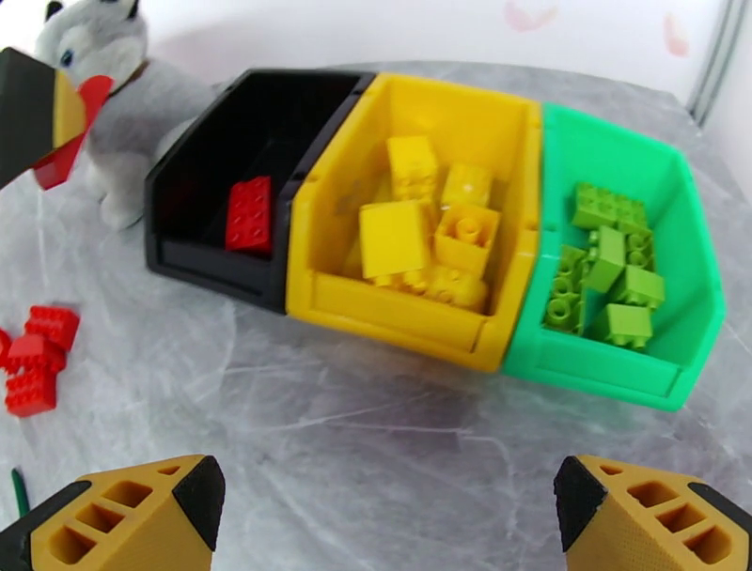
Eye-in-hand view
If this shot were displayed mirrored, like a selfie preview, is the yellow brick at (393, 226) on the left or right of the plush dog at (100, 40)?
[a] right [b] left
Answer:
[b] left
If a robot sorting these two by position mixed up its rule and ordered them left-to-right instead of right-to-left, which comes first, the yellow brick at (393, 226) or the plush dog at (100, 40)?
[a] the yellow brick [b] the plush dog
Answer:
[b] the plush dog
